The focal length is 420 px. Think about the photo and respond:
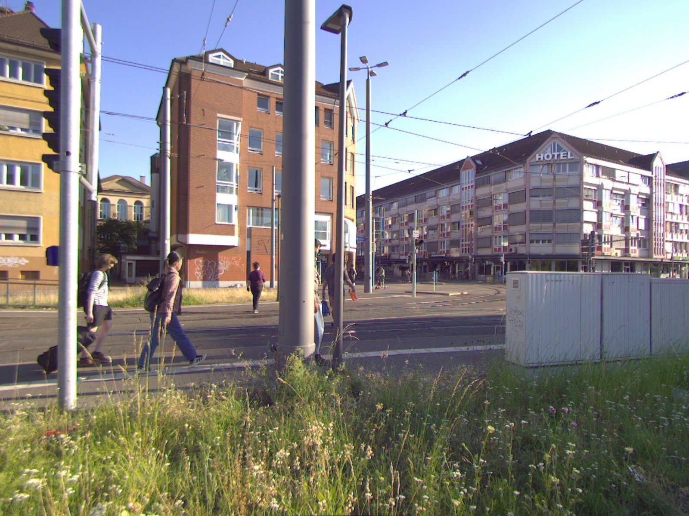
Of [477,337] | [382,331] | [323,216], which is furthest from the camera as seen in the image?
[323,216]

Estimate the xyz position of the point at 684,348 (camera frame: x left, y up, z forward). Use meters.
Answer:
(-4.33, -1.11, 5.33)

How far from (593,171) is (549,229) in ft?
33.0

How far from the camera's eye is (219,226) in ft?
110

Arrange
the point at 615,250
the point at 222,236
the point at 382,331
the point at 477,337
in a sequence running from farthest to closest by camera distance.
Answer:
1. the point at 615,250
2. the point at 222,236
3. the point at 382,331
4. the point at 477,337

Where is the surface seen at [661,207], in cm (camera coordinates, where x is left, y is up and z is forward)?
(-5054, 764, 6676)

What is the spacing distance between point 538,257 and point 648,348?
65578 mm

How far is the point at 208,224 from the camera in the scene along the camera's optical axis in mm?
33288

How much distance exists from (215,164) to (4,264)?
16240mm

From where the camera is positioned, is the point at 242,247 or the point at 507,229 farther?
the point at 507,229

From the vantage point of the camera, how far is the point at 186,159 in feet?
108

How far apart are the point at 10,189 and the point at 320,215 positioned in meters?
22.1

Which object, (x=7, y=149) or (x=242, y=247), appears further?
(x=242, y=247)

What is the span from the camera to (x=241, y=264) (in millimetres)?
35464

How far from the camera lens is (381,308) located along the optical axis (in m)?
14.5

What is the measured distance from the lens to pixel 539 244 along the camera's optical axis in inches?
2256

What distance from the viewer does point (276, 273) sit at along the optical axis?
4413 mm

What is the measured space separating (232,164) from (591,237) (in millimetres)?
49120

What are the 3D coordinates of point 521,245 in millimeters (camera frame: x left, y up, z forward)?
(-24679, 1676, 58870)

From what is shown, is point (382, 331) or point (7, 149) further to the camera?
point (7, 149)

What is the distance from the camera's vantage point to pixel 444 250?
73490 millimetres

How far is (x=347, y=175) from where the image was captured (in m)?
42.8

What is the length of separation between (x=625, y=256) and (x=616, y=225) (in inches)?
180
